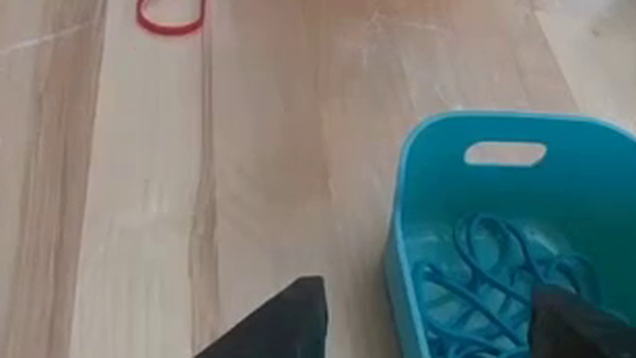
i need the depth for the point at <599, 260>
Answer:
Close to 25.9 cm.
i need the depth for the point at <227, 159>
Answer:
Close to 27.7 cm.
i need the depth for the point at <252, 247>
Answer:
Close to 25.3 cm.
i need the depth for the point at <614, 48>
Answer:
Close to 38.3 cm.
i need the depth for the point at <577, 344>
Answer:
Close to 8.3 cm.
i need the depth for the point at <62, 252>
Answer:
Close to 23.8 cm.
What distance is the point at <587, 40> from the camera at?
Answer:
Its depth is about 38.2 cm.
